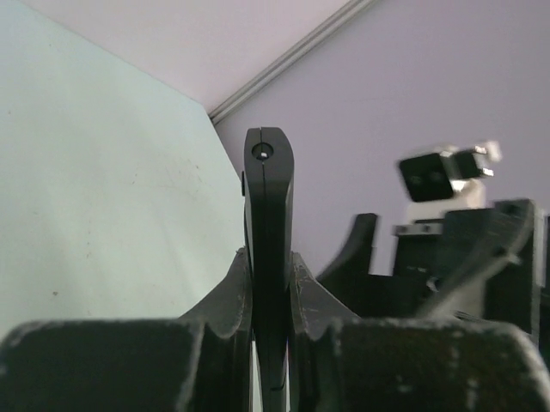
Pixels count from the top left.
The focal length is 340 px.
Q: Is the spot at (x=76, y=105) nearer than 10 in to the camera or not?
[A] No
[B] Yes
A: A
Q: Give me the range from the camera to the spot at (x=35, y=239).
[A] 8.0 in
[B] 12.4 in
A: B
Q: Identify the one closer to the camera: the spot at (x=149, y=370) or the spot at (x=165, y=216).
[A] the spot at (x=165, y=216)
[B] the spot at (x=149, y=370)
A: B
